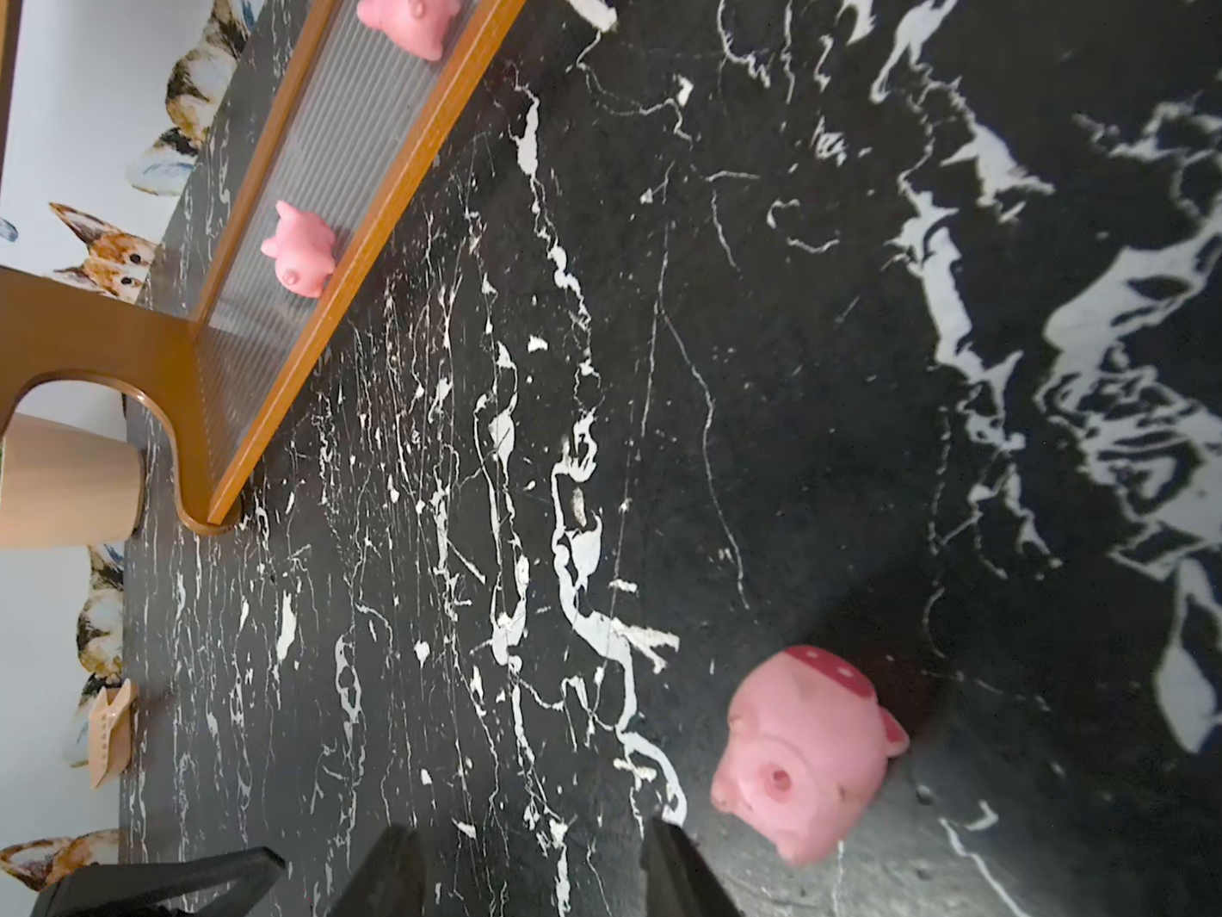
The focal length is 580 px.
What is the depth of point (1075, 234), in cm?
11.5
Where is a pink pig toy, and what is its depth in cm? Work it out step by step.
Pixel: (812, 747)
Opposite edges: (746, 821), (860, 672)
Span in the image = sqrt((860 - 746)^2 + (821 - 672)^2) = 188 px
Physical span ≈ 3.9 cm
Distance = focal length * physical span / span in the image = 580 * 3.9 / 188 = 12.0 cm
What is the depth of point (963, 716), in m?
0.123
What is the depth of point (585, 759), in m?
0.194
